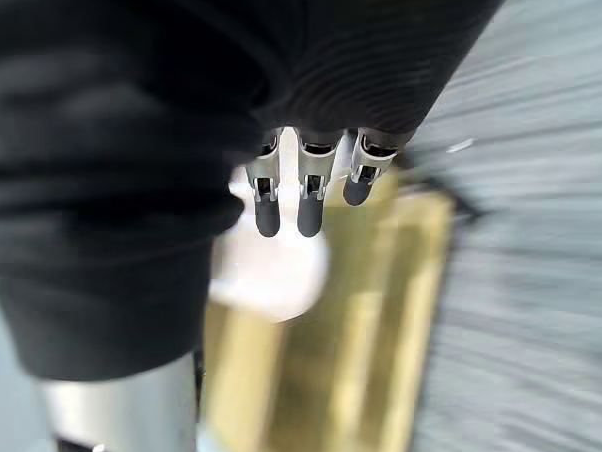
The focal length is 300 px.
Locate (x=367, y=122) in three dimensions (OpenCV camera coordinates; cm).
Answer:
(1.8, -2.8, 8.5)

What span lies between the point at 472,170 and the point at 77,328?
2.213 ft

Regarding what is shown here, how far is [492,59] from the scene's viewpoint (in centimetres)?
60.7

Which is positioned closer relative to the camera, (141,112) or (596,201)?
(141,112)

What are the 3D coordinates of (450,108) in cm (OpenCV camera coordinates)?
(31.2, -24.5, 65.6)

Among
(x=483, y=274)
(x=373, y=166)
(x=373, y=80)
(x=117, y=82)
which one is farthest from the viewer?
(x=483, y=274)

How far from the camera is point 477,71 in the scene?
0.625 metres

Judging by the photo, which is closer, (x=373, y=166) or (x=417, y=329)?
(x=373, y=166)

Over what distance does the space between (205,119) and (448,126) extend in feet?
2.322

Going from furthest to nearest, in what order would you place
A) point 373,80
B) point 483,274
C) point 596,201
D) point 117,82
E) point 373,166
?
point 483,274, point 596,201, point 373,166, point 373,80, point 117,82

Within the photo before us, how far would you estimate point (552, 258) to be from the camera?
1.599 ft

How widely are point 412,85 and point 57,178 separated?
2.80 inches

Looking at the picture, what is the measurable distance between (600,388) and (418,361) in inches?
9.63

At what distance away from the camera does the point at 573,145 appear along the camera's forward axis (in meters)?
0.491

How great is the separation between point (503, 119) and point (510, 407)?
0.503 meters

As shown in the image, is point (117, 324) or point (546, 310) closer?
point (117, 324)

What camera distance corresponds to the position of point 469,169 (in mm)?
605

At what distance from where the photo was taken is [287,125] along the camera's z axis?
75 mm

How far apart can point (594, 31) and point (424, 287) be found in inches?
19.29

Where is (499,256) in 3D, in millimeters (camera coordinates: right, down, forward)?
(351, 55, 541)

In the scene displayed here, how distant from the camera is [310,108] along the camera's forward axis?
7.2 cm

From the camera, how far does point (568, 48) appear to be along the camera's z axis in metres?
0.516

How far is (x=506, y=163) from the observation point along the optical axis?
0.558m
